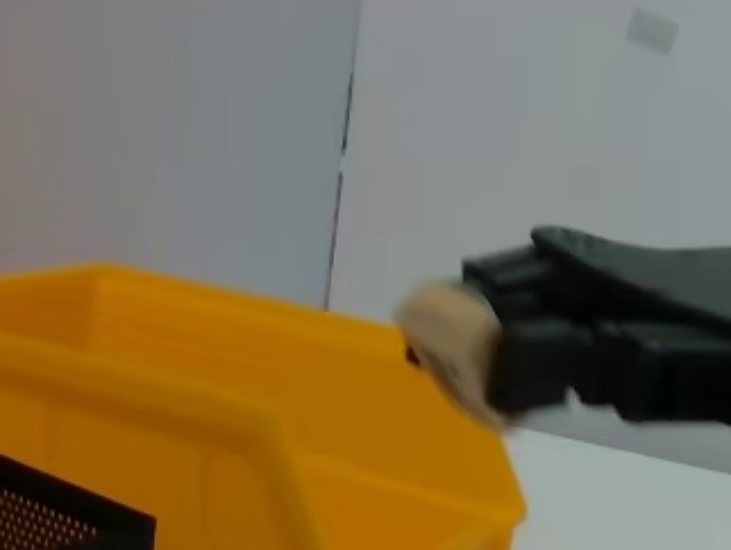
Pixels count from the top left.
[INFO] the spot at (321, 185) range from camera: 93.7 cm
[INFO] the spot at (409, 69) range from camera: 93.3 cm
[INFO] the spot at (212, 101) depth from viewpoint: 78.9 cm
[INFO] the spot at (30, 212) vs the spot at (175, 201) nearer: the spot at (30, 212)
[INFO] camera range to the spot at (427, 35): 92.6 cm
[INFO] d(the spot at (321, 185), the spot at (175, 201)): 18.1 cm
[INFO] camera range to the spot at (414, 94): 93.5 cm
